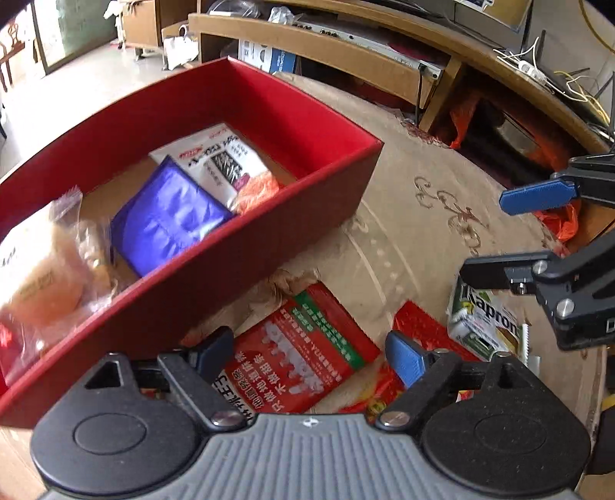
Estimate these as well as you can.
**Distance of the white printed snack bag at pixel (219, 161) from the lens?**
The scene depth at the white printed snack bag at pixel (219, 161) is 7 inches.

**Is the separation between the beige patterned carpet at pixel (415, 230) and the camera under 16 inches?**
yes

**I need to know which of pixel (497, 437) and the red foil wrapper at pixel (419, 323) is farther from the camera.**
In terms of distance to the camera, between pixel (497, 437) and the red foil wrapper at pixel (419, 323) the larger belongs to the red foil wrapper at pixel (419, 323).

